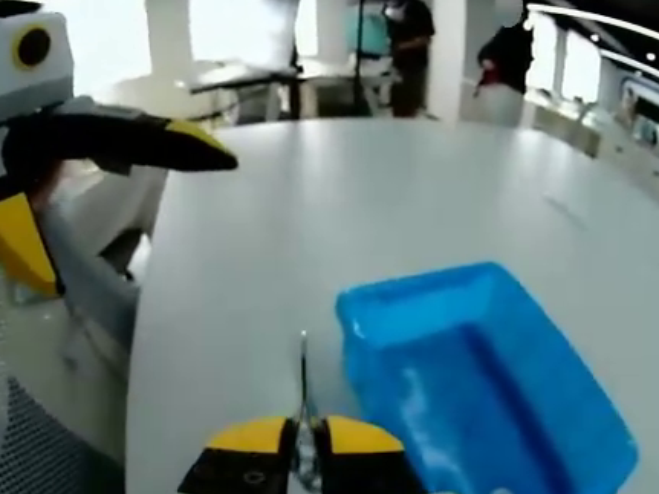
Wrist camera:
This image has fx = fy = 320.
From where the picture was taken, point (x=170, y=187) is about 0.419 meters away.
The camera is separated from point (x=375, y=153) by 0.539 meters.
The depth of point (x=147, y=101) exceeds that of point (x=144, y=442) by 3.247 meters.
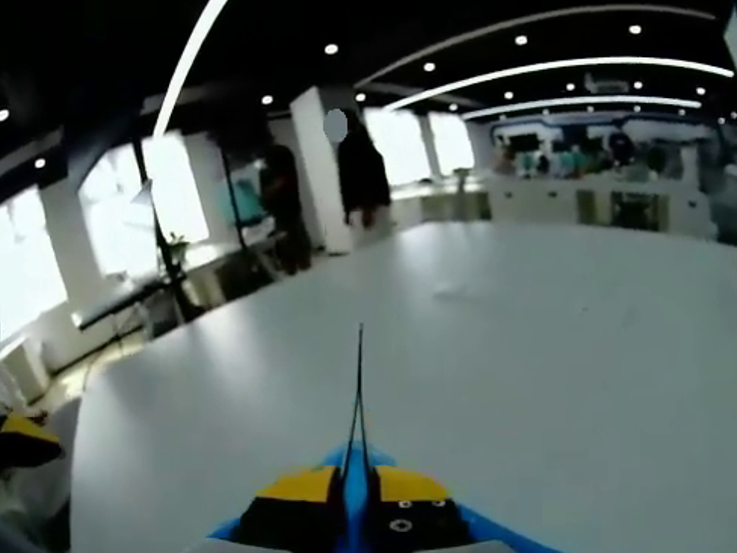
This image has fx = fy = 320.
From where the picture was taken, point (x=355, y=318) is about 0.481 meters away.
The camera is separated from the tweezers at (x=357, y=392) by 0.298 meters.
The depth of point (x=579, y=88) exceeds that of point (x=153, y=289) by 3.026 meters.
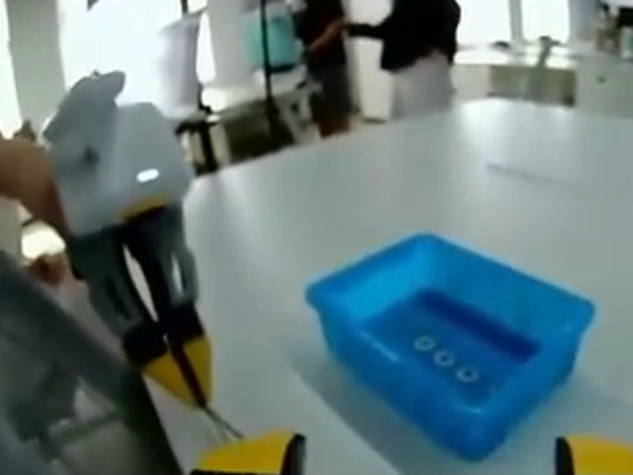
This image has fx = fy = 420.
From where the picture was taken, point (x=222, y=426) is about 0.269 meters away.
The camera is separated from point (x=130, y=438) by 0.269 meters.
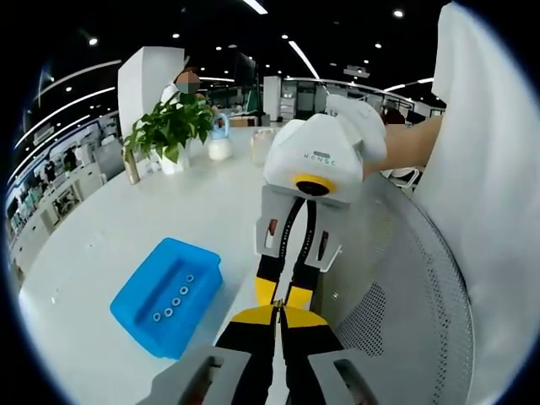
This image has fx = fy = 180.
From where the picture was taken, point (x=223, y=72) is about 3.320 meters away.
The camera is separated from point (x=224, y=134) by 0.645 meters.
